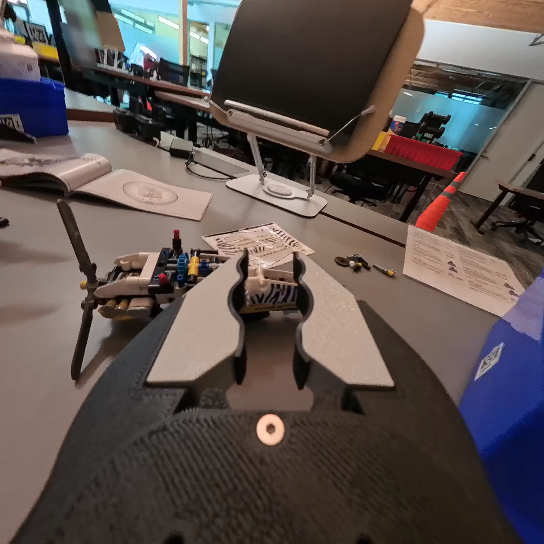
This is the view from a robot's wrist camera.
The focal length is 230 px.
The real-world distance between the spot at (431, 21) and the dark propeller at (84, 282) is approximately 7.929 metres.
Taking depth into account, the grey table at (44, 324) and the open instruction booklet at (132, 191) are 0.271 metres apart.
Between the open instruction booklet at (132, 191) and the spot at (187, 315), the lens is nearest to the spot at (187, 315).
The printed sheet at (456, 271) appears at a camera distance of 0.427 metres.
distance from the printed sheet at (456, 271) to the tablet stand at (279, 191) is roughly 0.393 metres
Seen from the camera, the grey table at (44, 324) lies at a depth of 0.181 metres.
